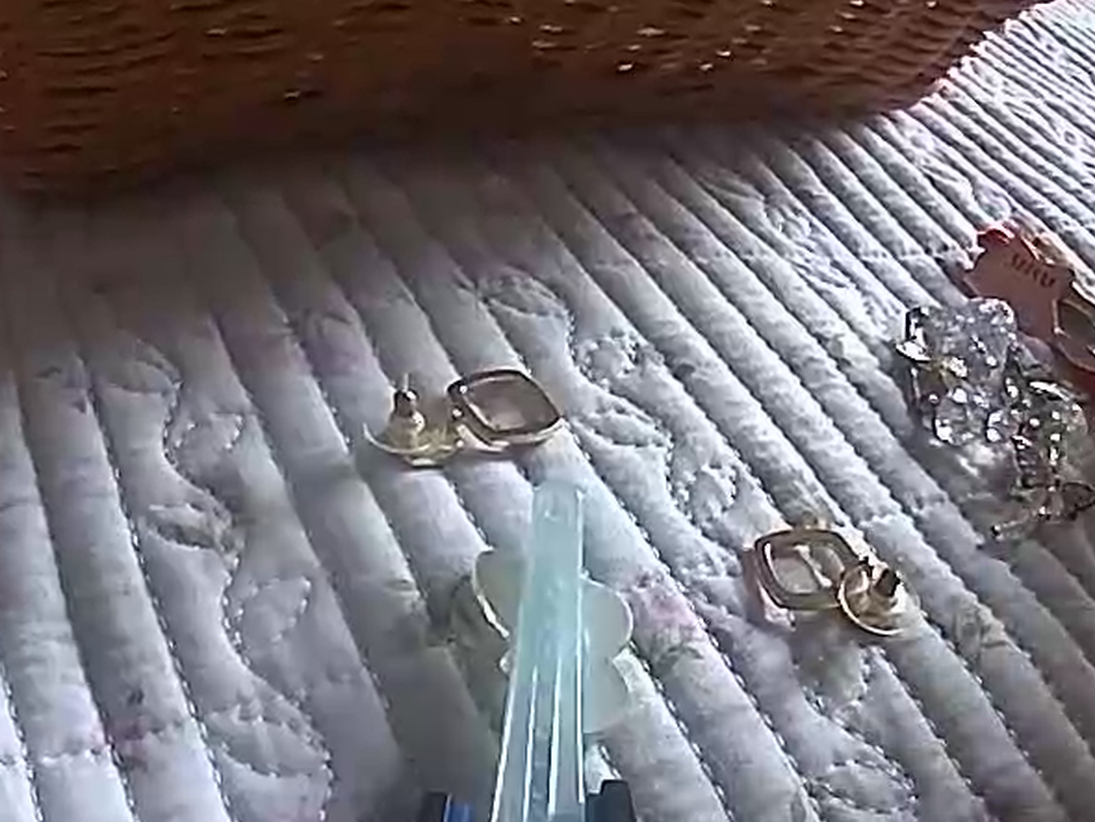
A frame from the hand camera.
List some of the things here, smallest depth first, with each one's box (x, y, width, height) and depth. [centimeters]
1. gold earring: [833, 560, 78, 78]; 15.6 cm
2. gold earring: [744, 520, 123, 96]; 16.0 cm
3. gold earring: [367, 380, 97, 88]; 16.3 cm
4. gold earring: [445, 367, 121, 84]; 17.0 cm

